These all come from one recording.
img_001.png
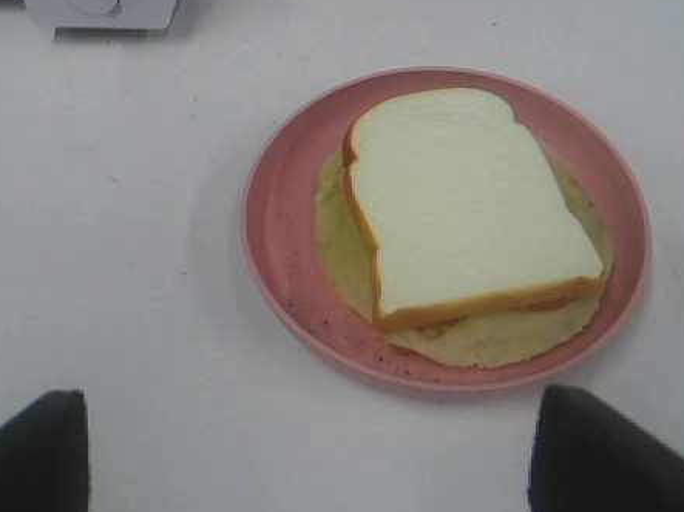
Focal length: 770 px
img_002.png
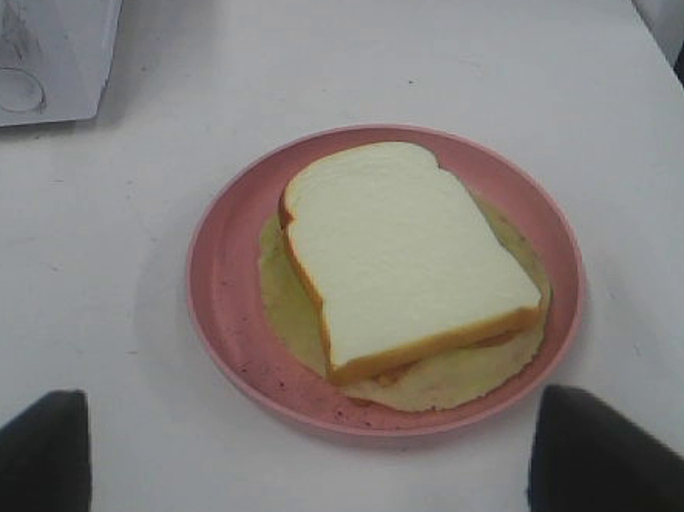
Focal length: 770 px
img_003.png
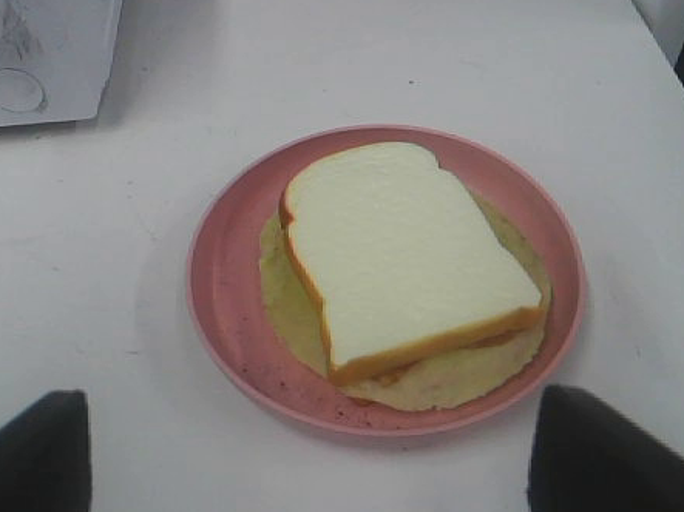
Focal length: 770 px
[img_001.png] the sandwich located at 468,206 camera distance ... 14.9 inches
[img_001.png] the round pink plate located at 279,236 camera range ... 16.7 inches
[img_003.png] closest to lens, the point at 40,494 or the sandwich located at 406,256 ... the point at 40,494
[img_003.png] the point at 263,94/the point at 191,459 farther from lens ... the point at 263,94
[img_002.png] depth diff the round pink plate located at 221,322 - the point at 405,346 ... 2.2 inches
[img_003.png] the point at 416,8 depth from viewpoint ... 24.1 inches
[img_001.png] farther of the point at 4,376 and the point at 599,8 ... the point at 599,8
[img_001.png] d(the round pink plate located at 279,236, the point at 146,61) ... 7.0 inches
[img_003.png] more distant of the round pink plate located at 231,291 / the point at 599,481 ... the round pink plate located at 231,291
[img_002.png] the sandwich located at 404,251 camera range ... 15.2 inches
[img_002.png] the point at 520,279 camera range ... 14.8 inches
